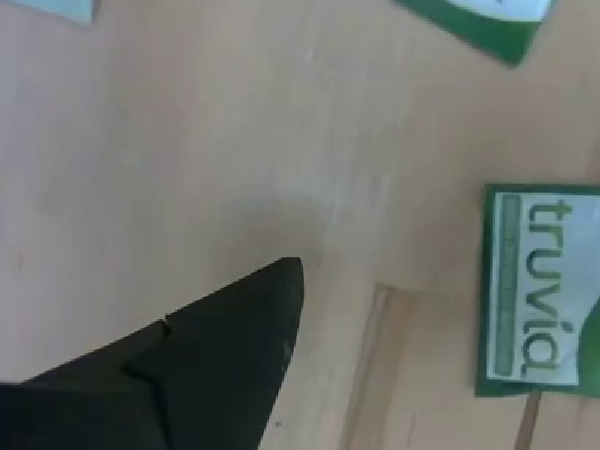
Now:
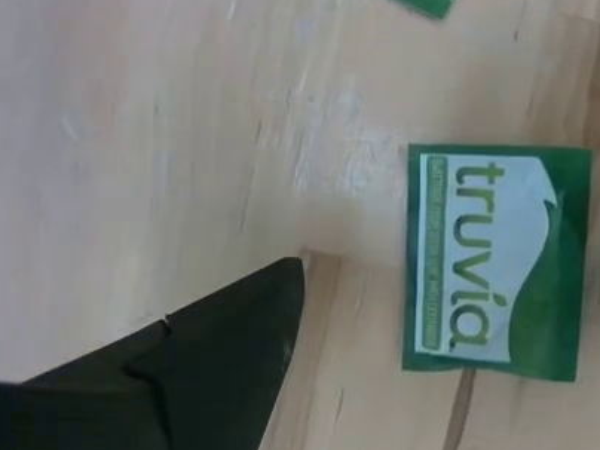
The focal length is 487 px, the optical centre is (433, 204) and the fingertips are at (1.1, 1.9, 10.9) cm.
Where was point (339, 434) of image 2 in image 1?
out of view
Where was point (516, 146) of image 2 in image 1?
[582, 185]
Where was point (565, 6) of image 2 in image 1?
out of view
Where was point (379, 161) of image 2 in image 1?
[456, 198]
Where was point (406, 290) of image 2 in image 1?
[479, 321]
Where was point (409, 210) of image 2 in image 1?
[483, 245]
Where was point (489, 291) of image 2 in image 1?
[558, 319]
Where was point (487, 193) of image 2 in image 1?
[557, 229]
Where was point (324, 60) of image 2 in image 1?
[403, 101]
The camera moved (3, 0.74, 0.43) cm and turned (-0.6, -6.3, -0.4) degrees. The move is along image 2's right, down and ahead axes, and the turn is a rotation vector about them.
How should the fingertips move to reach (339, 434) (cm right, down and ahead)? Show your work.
Same point in image 1: out of view, so can't triangulate
Estimated depth: about 11.6 cm
Right of the camera = (x - centre x) * depth / focal length = (339 - 433) * 11.6 / 487 = -2.2 cm
Down from the camera = (y - centre y) * depth / focal length = (434 - 204) * 11.6 / 487 = 5.5 cm
Offset = (right, down, depth) - fingertips = (-2.2, 5.5, 11.6) - (1.1, 1.9, 10.9) = (-3.3, 3.6, 0.7) cm
Would closing now pinch that exact spot? no
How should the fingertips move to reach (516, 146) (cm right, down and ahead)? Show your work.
Same point in image 1: (582, 185)
Lens distortion: small
Corrected for the turn = (582, 185) rotated by (0.6, 6.3, 0.4) degrees = (643, 180)
Parallax in x = 643 - 516 = 127 px
Pixels from centre = 643 - 433 = 210 px
Depth = (focal length * move right - pixels from centre * move ahead) / parallax = (487 * 3 - 210 * 0.43) / 127 = (1461 - 90.3) / 127 = 1370.7 / 127 = 10.8 cm
Right of the camera = (x - centre x) * depth / focal length = (516 - 433) * 10.8 / 487 = 1.8 cm
Down from the camera = (y - centre y) * depth / focal length = (146 - 204) * 10.8 / 487 = -1.3 cm
Offset = (right, down, depth) - fingertips = (1.8, -1.3, 10.8) - (1.1, 1.9, 10.9) = (0.7, -3.2, -0.1) cm
Would closing now pinch that exact spot? no
